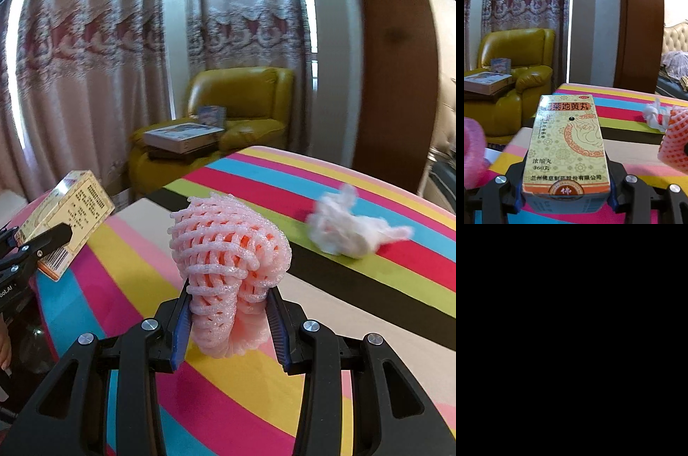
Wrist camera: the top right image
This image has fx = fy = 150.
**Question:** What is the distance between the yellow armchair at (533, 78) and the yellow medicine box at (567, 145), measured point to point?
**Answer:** About 36.5 inches

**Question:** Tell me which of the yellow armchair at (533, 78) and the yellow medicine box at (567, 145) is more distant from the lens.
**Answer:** The yellow armchair

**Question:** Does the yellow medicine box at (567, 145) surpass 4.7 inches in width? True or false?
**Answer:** False

